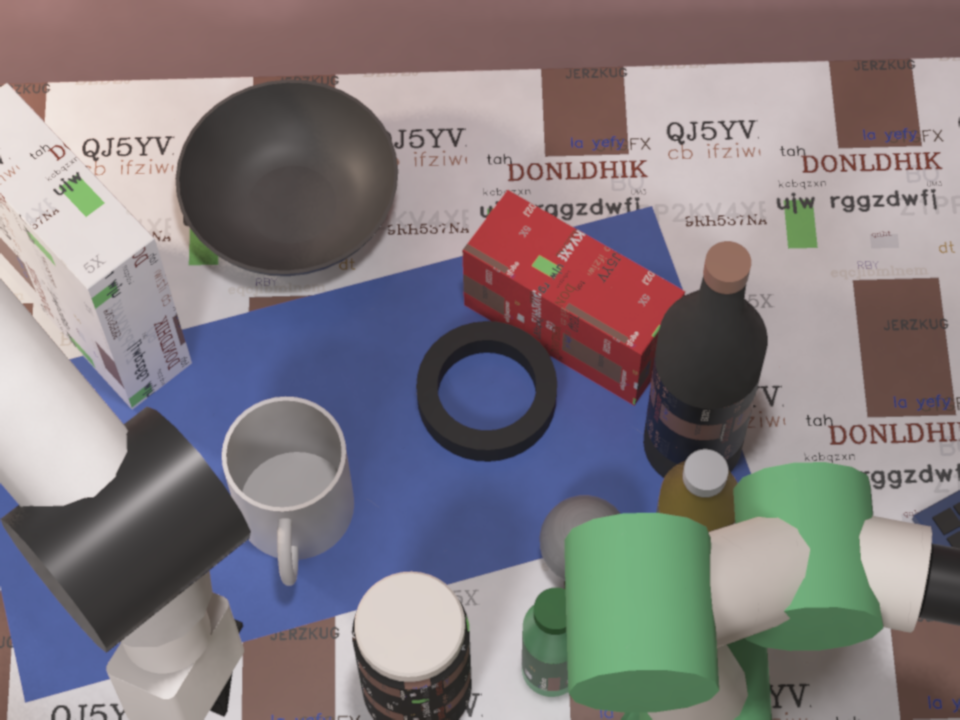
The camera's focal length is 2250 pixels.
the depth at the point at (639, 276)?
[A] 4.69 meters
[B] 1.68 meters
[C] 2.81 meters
B
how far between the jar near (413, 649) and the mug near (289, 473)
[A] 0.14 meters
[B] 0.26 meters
B
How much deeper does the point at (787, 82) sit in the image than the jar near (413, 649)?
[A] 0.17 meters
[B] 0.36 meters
B
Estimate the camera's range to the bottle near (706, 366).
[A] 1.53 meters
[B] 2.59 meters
A
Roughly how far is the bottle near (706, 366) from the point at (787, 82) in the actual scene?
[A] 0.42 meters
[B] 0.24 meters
A
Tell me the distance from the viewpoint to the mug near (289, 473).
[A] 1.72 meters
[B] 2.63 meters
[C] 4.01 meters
A
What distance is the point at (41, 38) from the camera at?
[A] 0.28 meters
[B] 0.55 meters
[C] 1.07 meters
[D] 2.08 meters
D
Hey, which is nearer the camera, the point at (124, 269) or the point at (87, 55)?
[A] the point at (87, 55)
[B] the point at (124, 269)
B
